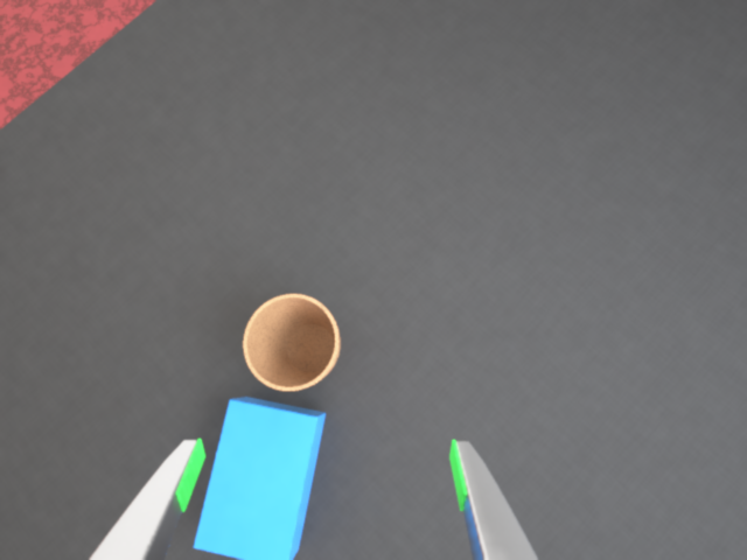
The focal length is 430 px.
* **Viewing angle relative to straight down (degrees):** 13
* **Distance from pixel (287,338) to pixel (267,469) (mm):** 95
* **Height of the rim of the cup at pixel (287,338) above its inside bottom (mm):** 67
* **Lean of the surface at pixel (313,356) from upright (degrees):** 90
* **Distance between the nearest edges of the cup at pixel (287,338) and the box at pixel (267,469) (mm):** 19
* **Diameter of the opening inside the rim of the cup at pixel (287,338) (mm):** 57
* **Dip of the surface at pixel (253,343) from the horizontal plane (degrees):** 85
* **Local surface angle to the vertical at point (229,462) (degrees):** 90
